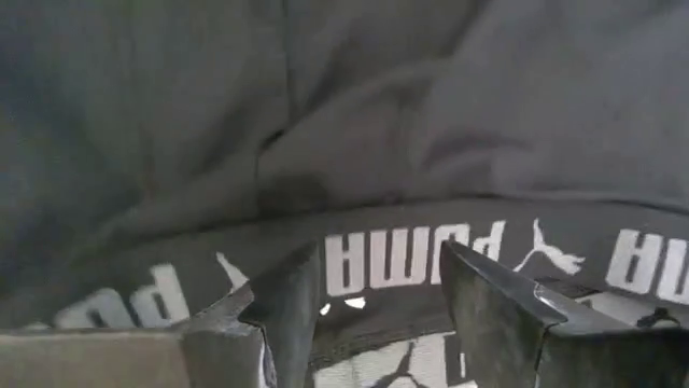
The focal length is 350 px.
Prompt: Gripper frame: the PUMA waistband at pixel (409, 259)'s up/down offset from the tool axis (centimeters)?
Response: down 1.8 centimetres

Prompt: The PUMA waistband at pixel (409, 259) — how far ahead of the fingertips along the approach axis?
[A] 1.5 centimetres
[B] 3.0 centimetres
Response: [B]

Prompt: How far left or right of the fingertips is the PUMA waistband at pixel (409, 259) (centimeters)?
Response: right 1.5 centimetres

